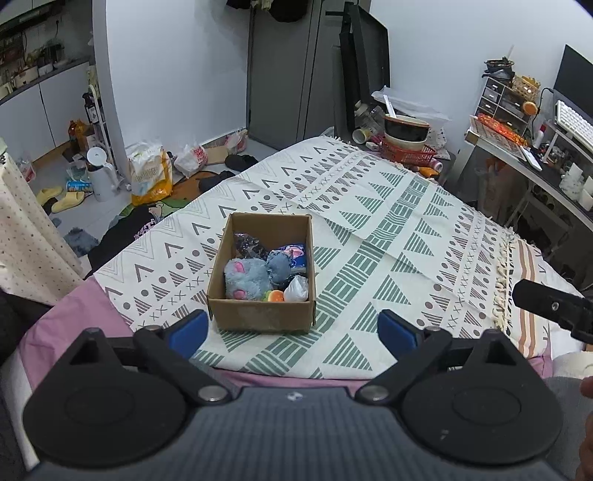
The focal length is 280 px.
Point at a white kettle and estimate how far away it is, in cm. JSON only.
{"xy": [102, 172], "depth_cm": 116.2}
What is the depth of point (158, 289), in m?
0.480
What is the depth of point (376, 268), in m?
0.538
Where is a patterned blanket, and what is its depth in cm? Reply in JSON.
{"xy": [400, 246], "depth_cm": 57.6}
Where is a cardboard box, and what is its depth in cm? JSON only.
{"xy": [274, 229], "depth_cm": 52.0}
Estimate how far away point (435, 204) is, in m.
0.704
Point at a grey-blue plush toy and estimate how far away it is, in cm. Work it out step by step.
Location: (278, 261)
Opposite edges: (267, 269), (290, 270)
Size in the image = sqrt((290 - 267)^2 + (270 - 269)^2) = 23 px
Real size: about 4.0 cm
Depth = focal length * real size / size in the image = 280 * 4.0 / 23 = 48.7 cm
